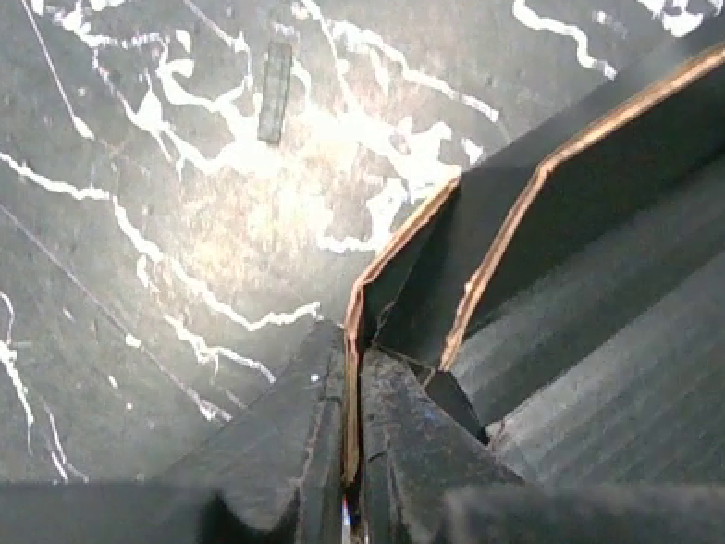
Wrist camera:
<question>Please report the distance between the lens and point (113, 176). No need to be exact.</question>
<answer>23 centimetres</answer>
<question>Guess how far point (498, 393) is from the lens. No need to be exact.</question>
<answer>21 centimetres</answer>
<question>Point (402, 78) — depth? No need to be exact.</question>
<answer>24 centimetres</answer>
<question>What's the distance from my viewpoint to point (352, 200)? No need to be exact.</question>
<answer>24 centimetres</answer>
